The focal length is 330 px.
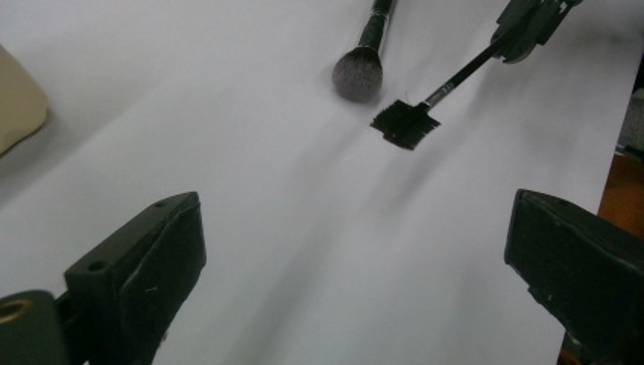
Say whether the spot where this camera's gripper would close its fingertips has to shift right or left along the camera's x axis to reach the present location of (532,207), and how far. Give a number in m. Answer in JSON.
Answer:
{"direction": "right", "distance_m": 0.043}

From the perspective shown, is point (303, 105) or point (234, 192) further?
point (303, 105)

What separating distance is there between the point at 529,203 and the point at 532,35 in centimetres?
16.5

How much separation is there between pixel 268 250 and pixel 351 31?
190 mm

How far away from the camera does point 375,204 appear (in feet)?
0.641

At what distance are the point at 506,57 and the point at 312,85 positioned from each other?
5.02 inches

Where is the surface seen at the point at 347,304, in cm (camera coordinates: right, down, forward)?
(1.2, 6.2, 16.7)

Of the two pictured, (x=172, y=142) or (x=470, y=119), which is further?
(x=470, y=119)

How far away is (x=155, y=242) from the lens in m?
0.069

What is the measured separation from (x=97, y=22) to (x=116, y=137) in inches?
4.24

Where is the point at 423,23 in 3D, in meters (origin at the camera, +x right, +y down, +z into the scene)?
(0.086, -0.137, 0.282)

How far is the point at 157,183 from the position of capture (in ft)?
0.609

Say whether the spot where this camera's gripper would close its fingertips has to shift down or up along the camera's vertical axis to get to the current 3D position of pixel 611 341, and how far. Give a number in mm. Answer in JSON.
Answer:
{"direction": "down", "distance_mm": 23}

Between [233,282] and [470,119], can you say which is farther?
[470,119]

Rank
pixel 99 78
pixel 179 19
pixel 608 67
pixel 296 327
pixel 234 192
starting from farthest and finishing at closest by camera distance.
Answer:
pixel 608 67 → pixel 179 19 → pixel 99 78 → pixel 234 192 → pixel 296 327

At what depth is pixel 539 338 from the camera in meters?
0.170

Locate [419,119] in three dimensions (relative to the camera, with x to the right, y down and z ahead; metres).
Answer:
(0.045, -0.029, 0.153)

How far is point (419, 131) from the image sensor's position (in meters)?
0.153

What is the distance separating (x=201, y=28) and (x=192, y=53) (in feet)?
0.093

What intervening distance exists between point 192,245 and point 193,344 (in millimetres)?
93

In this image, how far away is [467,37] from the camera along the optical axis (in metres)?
0.280

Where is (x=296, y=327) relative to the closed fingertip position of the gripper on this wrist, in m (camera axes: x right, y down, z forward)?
(-0.022, 0.063, 0.046)

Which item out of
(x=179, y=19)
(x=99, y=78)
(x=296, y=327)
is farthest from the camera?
(x=179, y=19)

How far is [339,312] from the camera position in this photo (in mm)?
165

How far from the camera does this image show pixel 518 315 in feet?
0.571

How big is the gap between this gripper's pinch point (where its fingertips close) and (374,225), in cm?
8.0

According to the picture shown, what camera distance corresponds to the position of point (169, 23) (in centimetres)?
24.6
